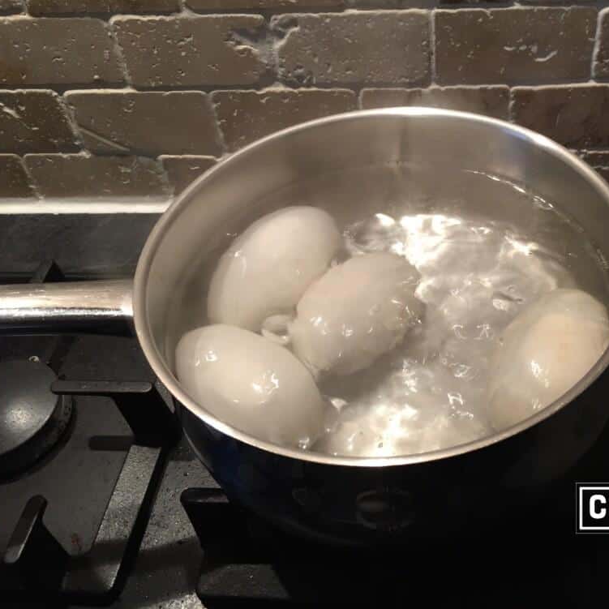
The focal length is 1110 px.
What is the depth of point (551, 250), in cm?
51.3
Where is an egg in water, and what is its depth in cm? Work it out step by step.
Position in the image: (251, 384)
Opposite edges: (180, 340), (323, 431)
Apparent size = √((323 - 180)² + (431 - 340)²) = 169 px
Physical size ≈ 6.6 cm
Distance = focal length × physical size / apparent size = 1110 × 6.6 / 169 = 43.3 cm
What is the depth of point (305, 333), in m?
0.47
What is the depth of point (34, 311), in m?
0.43
